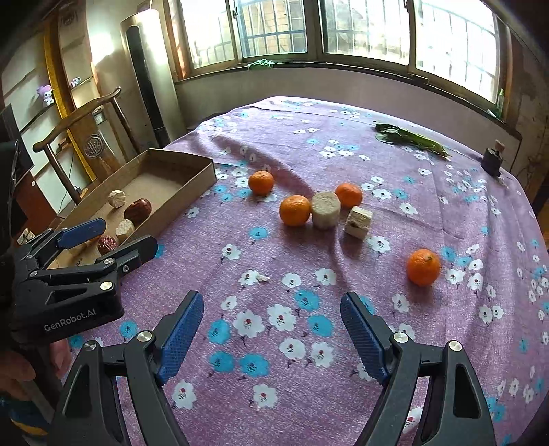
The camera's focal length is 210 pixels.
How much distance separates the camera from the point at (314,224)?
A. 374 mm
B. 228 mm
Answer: B
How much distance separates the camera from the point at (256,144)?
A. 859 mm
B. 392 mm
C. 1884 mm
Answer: B
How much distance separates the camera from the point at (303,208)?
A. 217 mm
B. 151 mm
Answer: A
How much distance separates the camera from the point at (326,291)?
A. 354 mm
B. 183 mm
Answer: B
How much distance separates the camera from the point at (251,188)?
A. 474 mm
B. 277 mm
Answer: B
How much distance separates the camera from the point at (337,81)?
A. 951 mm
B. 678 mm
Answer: A
